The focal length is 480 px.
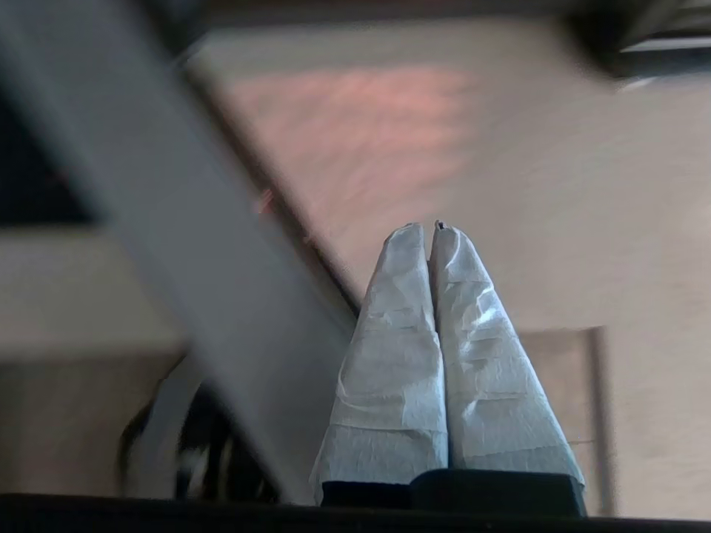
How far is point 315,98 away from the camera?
422mm

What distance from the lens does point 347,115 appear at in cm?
41.8

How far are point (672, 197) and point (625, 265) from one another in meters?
0.074

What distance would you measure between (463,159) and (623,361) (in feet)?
0.709

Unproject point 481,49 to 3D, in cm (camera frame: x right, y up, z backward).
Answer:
(11.3, 19.5, -42.4)

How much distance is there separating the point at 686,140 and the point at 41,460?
4.291 ft

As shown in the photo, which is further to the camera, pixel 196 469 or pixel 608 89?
pixel 196 469

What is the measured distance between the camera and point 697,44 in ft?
1.229

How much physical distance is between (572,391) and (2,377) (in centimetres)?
120.8

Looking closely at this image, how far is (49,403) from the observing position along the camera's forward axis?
42.73 inches

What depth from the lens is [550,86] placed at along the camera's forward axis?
1.361 ft

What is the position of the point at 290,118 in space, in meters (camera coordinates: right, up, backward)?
(-0.056, 0.128, -0.419)

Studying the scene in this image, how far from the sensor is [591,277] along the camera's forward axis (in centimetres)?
39.2

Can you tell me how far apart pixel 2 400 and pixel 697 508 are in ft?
4.231

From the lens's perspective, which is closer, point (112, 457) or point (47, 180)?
point (47, 180)

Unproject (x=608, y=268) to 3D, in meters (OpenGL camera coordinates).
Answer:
(0.214, -0.002, -0.392)

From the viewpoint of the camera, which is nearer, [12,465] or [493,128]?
[493,128]

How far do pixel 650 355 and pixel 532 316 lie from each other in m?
0.104

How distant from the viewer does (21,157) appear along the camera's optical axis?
0.425 meters

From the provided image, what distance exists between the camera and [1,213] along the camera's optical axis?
16.61 inches

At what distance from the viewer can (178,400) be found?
1.020 m
